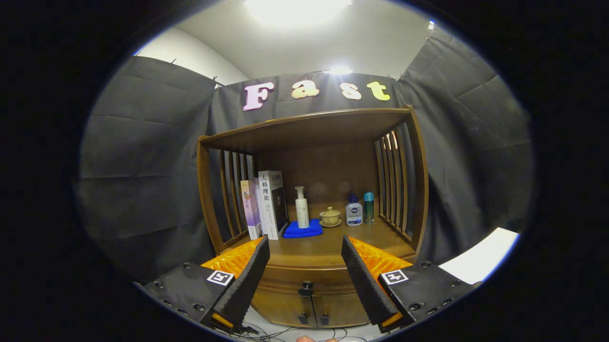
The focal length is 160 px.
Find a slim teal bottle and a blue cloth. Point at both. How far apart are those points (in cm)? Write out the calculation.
Slim teal bottle: at (368, 197), depth ≈ 50.9 cm
Blue cloth: at (295, 232), depth ≈ 48.1 cm
Difference in the image plane ≈ 28.2 cm
Depth difference = 50.9 − 48.1 = 2.8 cm
Straight-line distance = √(difference in the image plane² + depth difference²) = √(28.2² + 2.8²) = 28.3 cm
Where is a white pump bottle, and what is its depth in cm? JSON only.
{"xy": [301, 201], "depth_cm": 54.0}
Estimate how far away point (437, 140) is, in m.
0.776
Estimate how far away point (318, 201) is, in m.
0.630
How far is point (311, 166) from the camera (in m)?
0.636
